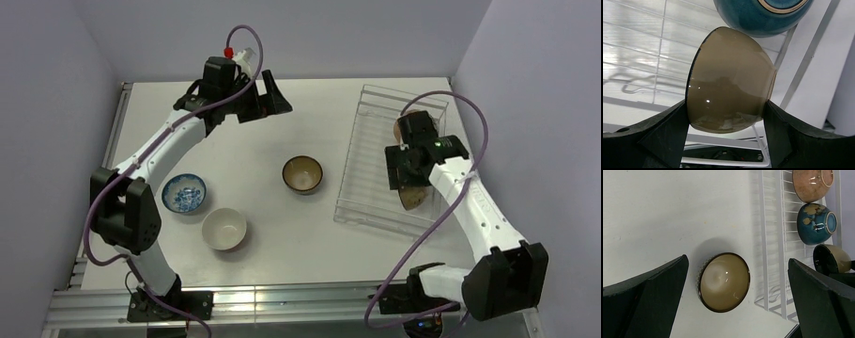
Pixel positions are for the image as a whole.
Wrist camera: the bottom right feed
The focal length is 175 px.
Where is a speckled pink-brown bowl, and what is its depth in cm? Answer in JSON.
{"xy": [808, 179], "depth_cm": 44.2}
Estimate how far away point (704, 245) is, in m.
0.36
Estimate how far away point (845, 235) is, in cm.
68.8
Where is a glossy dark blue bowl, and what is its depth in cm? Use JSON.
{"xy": [815, 223], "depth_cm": 44.6}
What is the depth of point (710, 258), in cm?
30.9
